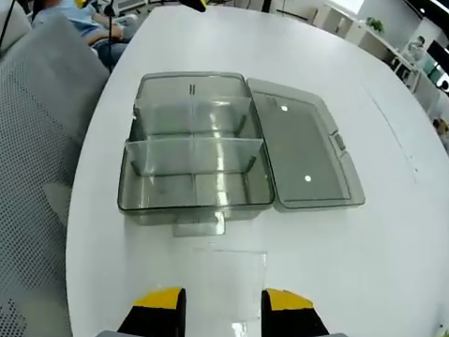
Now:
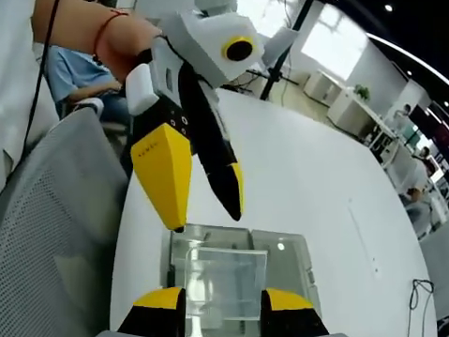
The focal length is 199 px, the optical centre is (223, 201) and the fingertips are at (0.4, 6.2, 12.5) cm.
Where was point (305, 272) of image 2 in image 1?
[329, 136]
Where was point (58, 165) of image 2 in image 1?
[30, 60]
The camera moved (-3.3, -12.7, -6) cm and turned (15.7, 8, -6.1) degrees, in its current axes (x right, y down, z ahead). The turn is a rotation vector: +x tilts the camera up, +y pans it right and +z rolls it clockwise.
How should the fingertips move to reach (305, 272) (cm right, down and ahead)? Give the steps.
In image 1: (329, 136)
Lens distortion: too large to triangulate
Estimated depth ≈ 30.4 cm
Right of the camera ≈ 13.9 cm
Down from the camera ≈ 12.2 cm
From the fingertips = (right, down, depth) − fingertips = (13.9, 12.2, 30.4) − (0.4, 6.2, 12.5) = (13.5, 6.0, 17.9) cm
Between the fingers? no
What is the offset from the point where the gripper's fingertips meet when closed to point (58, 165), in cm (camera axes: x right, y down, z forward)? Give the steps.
In image 1: (30, 60)
Lens distortion: too large to triangulate
Estimated depth ≈ 17.9 cm
Right of the camera ≈ -20.3 cm
Down from the camera ≈ -4.4 cm
From the fingertips = (right, down, depth) − fingertips = (-20.3, -4.4, 17.9) − (0.4, 6.2, 12.5) = (-20.7, -10.6, 5.4) cm
Between the fingers? no
